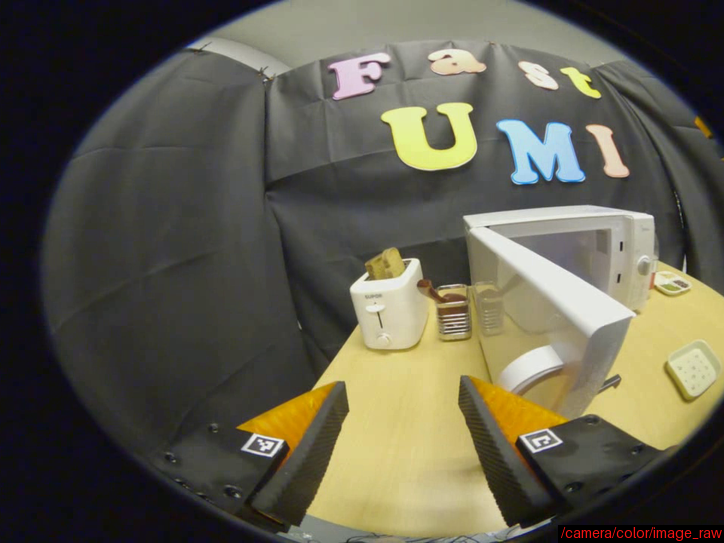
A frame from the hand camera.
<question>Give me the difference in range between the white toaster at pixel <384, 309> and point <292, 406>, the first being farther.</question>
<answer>~388 millimeters</answer>
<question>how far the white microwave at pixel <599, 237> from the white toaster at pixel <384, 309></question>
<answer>~526 millimeters</answer>
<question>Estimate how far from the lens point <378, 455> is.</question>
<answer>~244 millimeters</answer>
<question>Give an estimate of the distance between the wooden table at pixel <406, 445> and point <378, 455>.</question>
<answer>~44 millimeters</answer>
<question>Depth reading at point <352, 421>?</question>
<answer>~324 millimeters</answer>
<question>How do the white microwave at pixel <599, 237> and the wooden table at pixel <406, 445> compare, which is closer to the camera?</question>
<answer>the wooden table</answer>
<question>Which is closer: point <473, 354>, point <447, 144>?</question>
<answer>point <473, 354></answer>
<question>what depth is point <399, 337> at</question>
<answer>~506 millimeters</answer>
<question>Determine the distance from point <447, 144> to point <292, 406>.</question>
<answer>~941 millimeters</answer>
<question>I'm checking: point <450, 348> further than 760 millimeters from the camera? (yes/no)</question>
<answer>no</answer>
